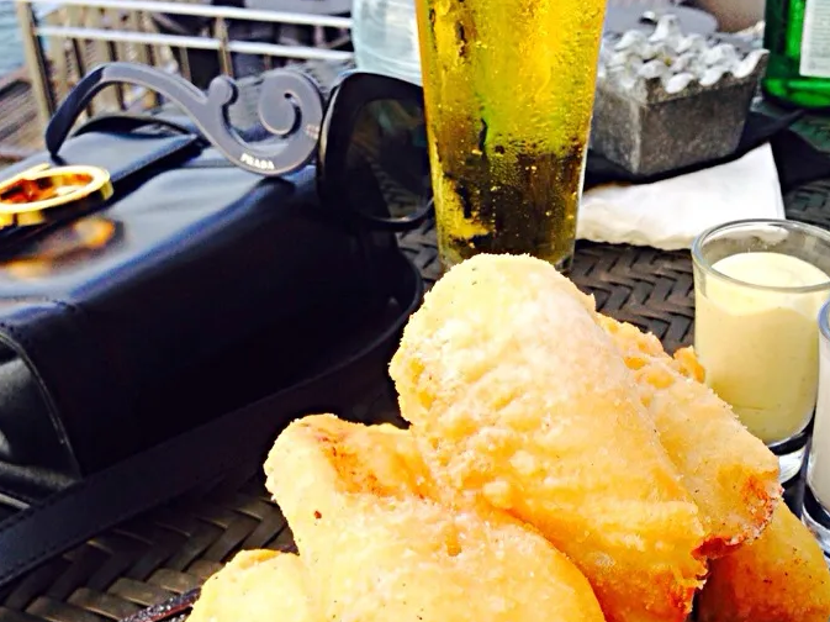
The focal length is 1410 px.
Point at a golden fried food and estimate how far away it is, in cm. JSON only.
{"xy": [558, 444], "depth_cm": 29.7}
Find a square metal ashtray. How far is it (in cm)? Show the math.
Position in the image: (671, 98)
Edge pixels: (592, 127), (766, 63)
Span in the image = sqrt((766 - 592)**2 + (127 - 63)**2) = 185 px
Real span ~ 6.9 cm
Distance = focal length * real span / span in the image = 1410 * 6.9 / 185 = 52.6 cm
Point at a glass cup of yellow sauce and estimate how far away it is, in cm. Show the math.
Position in the image: (767, 323)
Edge pixels: (765, 220), (782, 481)
Span in the image = sqrt((782 - 765)**2 + (481 - 220)**2) = 262 px
Real span ~ 7.6 cm
Distance = focal length * real span / span in the image = 1410 * 7.6 / 262 = 40.9 cm
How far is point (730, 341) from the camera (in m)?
0.408
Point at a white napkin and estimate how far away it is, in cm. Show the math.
Position in the image: (683, 203)
Edge pixels: (577, 230), (780, 183)
Span in the image = sqrt((780 - 577)**2 + (230 - 183)**2) = 208 px
Real span ~ 7.6 cm
Distance = focal length * real span / span in the image = 1410 * 7.6 / 208 = 51.5 cm
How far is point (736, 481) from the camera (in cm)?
31.6
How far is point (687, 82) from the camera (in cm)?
50.9
